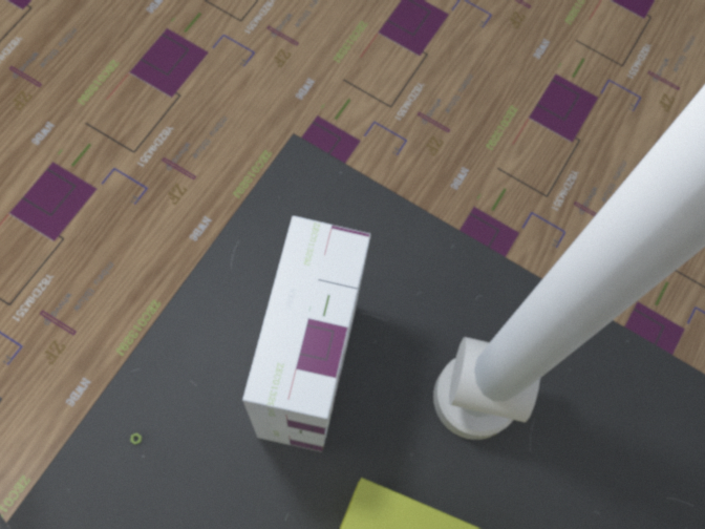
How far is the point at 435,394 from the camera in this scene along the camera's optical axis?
853mm

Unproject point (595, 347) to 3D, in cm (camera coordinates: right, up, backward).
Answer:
(26.8, -9.2, -89.9)

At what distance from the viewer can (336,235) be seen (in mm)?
693

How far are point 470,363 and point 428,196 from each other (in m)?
0.988

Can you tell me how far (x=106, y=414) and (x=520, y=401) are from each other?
416mm

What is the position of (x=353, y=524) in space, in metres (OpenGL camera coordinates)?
(0.001, -0.242, -0.769)

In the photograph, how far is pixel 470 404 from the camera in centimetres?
75.8

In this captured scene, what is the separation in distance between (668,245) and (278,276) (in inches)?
14.22

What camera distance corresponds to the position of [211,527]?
818 millimetres

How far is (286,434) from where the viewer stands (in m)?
0.774

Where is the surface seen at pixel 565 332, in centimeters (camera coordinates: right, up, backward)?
(13.9, -4.4, -53.3)

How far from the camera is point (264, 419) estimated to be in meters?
0.715

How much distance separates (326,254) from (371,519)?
10.37 inches

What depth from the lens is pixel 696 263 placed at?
5.544 ft

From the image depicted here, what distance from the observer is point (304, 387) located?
2.129ft

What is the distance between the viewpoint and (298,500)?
0.830 m
